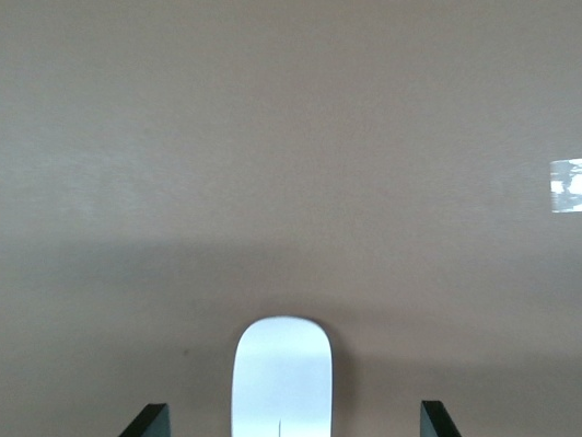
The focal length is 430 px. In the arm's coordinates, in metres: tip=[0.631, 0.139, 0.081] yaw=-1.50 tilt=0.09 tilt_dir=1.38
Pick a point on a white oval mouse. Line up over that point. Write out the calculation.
White oval mouse: pixel (282, 368)
Spot straight below the gripper: (318, 350)
Gap right in the image ≈ -0.021 m
Gap up in the image ≈ -0.011 m
Image right, in the arm's axes = (cos(yaw), sin(yaw)) = (cos(-1.50), sin(-1.50)) = (0.071, -0.997)
Image up, in the arm's axes = (-sin(yaw), cos(yaw)) = (0.997, 0.071)
Move = gap right × image right + gap up × image up = -0.021 × (0.071, -0.997) + (-0.011) × (0.997, 0.071) = (-0.012, 0.020) m
Target = tip + move = (0.631, 0.139) + (-0.012, 0.020) = (0.619, 0.159) m
Distance to move = √((-0.012)² + 0.020²) = 0.023 m
Lined up to begin with (within 0.02 m)? 0.023 ≥ 0.02, so no
